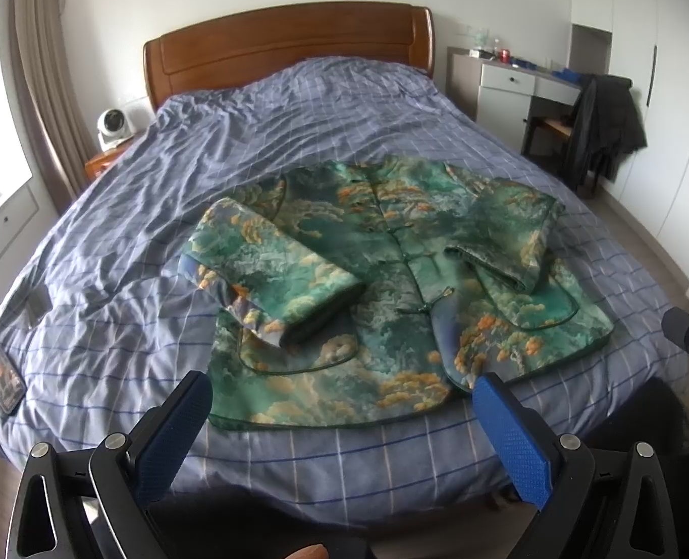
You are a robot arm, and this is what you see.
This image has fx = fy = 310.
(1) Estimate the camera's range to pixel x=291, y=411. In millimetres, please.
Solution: 292mm
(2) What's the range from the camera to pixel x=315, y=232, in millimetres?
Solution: 526mm
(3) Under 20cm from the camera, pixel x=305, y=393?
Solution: no
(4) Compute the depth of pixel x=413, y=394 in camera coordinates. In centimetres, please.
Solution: 31cm
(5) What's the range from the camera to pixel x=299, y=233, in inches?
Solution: 21in
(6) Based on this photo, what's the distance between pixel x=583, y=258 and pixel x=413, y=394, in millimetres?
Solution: 477mm
